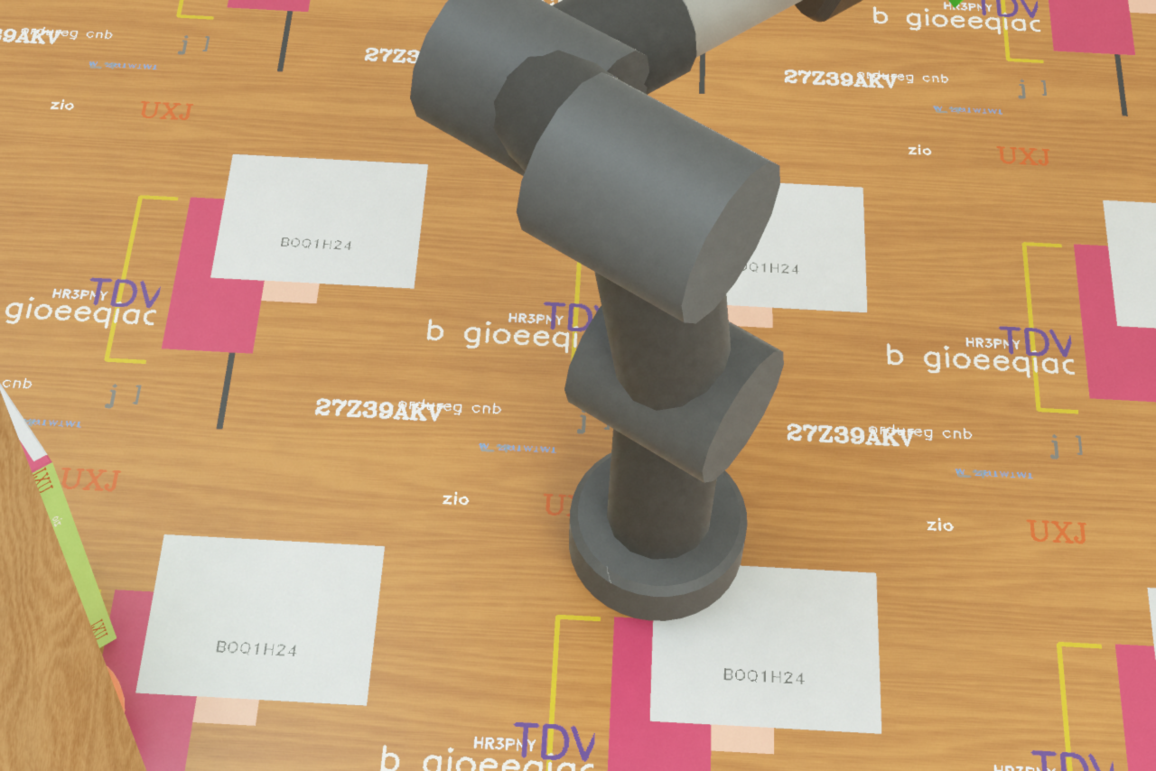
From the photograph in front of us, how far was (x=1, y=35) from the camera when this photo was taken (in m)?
1.28

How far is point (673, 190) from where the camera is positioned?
0.76m

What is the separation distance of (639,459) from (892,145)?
1.190 ft

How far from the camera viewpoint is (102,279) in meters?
1.18

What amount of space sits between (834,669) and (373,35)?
49.9 cm

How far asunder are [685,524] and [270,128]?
0.39 metres

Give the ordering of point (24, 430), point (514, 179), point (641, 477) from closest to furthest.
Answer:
1. point (24, 430)
2. point (641, 477)
3. point (514, 179)

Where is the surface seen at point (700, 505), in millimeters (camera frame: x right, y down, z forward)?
(60, 59, 1014)

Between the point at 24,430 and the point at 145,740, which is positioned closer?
the point at 24,430

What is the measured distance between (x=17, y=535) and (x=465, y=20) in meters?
0.38

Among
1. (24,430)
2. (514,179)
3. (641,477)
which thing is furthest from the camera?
(514,179)

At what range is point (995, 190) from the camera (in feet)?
4.03

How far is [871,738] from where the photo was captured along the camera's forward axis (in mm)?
1034

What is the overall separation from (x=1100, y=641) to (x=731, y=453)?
0.25 meters

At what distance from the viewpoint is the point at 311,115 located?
4.094 feet

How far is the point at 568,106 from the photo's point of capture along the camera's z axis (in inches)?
30.50

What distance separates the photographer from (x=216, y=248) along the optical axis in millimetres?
1191

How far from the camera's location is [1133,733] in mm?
1039

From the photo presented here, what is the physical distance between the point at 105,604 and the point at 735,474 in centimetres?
33.8

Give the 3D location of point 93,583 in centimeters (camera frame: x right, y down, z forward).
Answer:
(-23.4, 9.6, 100.2)

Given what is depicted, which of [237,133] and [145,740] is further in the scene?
[237,133]

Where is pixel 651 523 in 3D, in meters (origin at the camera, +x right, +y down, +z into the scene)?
(0.036, 0.068, 1.018)
